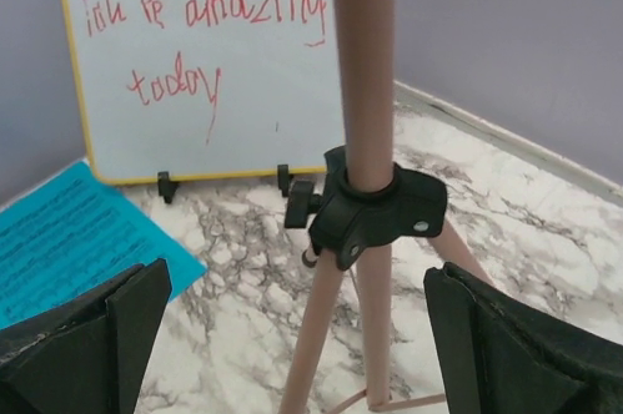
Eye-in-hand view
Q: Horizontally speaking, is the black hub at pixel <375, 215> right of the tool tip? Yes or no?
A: Yes
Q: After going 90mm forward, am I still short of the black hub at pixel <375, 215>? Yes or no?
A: No
